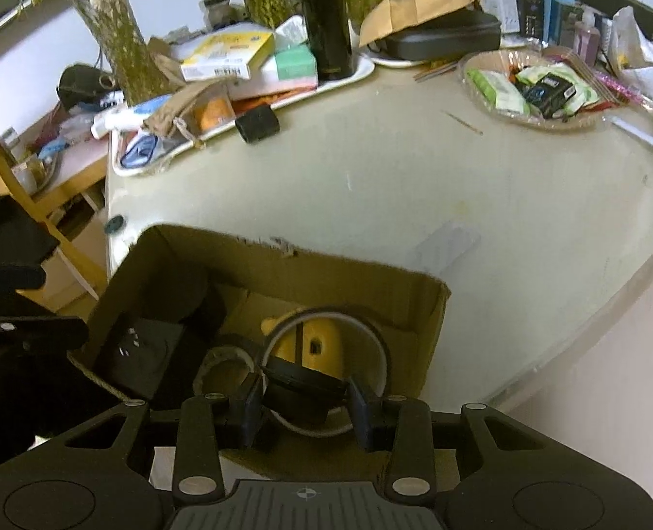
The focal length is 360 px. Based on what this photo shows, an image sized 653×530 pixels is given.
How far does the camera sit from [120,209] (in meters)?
0.427

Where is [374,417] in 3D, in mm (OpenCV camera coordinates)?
(14, 43, 96)

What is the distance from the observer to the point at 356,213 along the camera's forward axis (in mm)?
354

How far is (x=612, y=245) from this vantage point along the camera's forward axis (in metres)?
0.291

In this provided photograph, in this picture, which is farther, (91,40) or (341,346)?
(91,40)

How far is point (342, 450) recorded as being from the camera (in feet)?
0.709

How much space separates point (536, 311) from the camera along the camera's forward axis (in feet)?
0.877

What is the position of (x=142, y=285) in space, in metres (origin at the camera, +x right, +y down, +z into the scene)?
(-0.150, 0.015, 0.272)

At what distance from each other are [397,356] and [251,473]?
0.442ft

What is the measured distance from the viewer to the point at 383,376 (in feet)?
0.740

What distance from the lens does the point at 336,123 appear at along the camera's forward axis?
0.456 metres

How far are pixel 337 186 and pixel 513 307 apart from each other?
0.214 meters

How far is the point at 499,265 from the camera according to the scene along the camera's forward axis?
0.975 ft

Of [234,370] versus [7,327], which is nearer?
[7,327]

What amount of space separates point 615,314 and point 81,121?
97.2 cm

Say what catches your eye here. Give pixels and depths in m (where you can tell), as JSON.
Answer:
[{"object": "yellow toy", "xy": [325, 346], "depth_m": 0.225}, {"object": "large ring", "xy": [378, 342]}, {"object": "open cardboard box", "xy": [291, 274], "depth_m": 0.260}, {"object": "black flat case", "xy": [141, 351], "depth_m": 0.215}, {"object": "smaller tape roll", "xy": [223, 368], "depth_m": 0.263}, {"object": "black cylinder", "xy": [258, 123], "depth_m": 0.431}]

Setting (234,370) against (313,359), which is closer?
(313,359)

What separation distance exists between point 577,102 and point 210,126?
513mm
